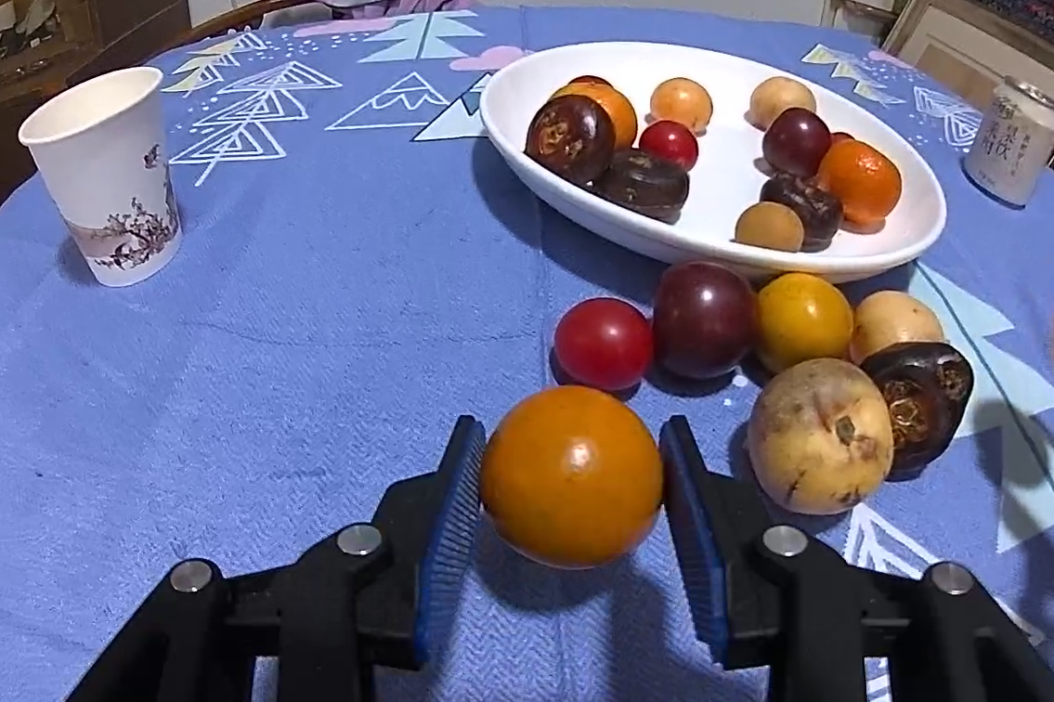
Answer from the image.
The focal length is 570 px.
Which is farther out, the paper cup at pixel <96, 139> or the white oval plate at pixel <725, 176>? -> white oval plate
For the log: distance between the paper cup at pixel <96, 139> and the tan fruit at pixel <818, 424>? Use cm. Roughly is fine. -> 27
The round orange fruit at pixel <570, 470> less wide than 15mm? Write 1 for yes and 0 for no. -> 0
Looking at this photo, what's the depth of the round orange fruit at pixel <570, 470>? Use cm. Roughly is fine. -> 10
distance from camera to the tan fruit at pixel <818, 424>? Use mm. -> 142
